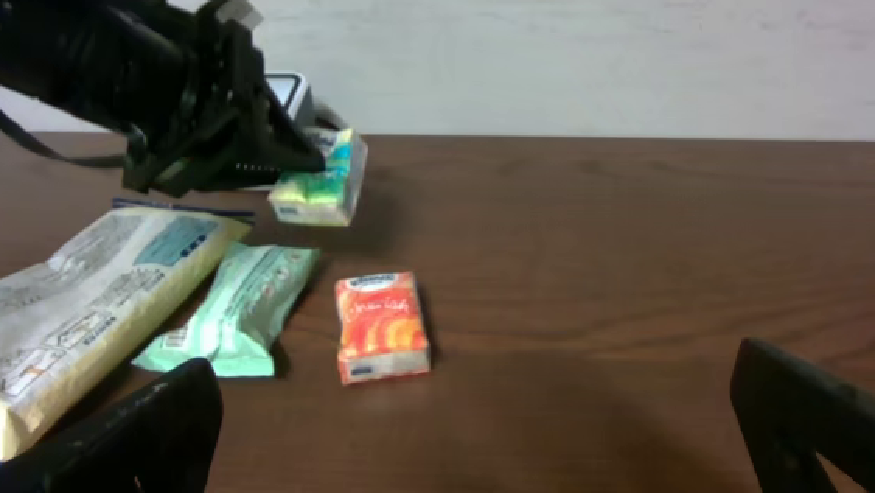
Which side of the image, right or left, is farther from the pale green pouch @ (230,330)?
Right.
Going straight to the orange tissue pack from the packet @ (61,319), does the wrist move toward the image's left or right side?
Right.
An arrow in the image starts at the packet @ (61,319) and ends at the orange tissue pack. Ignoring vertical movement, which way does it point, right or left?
Right.
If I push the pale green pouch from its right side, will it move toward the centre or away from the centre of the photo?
Away from the centre.
